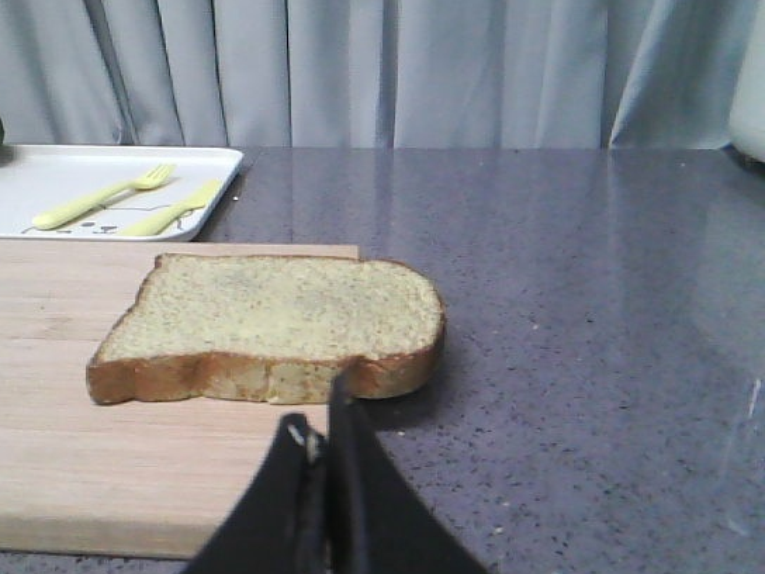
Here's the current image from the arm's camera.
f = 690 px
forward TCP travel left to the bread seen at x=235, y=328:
17 cm.
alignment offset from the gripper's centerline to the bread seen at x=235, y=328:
Left 4 cm; down 5 cm.
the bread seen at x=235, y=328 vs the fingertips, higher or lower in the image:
Higher.
